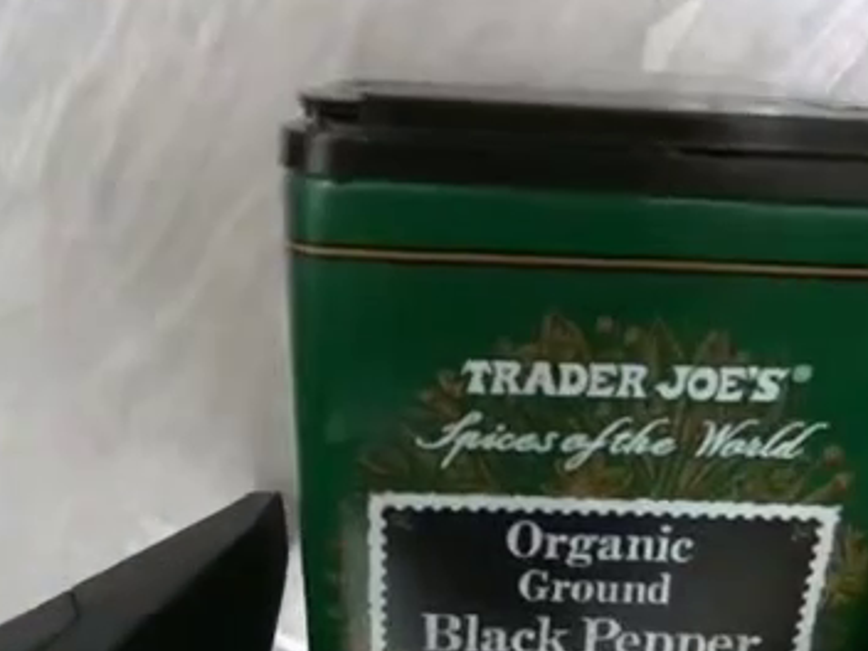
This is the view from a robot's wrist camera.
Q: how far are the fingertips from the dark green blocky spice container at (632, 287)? 5.4 centimeters
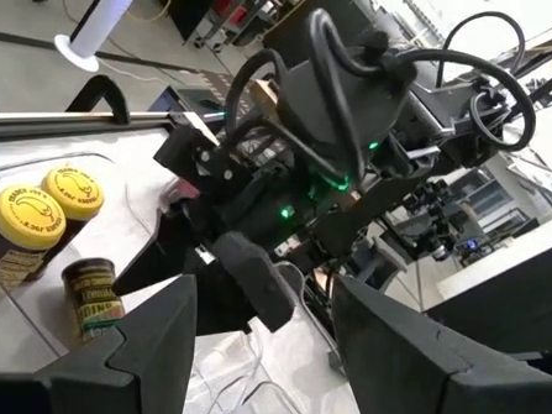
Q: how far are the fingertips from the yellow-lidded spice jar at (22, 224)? 22.3 centimeters
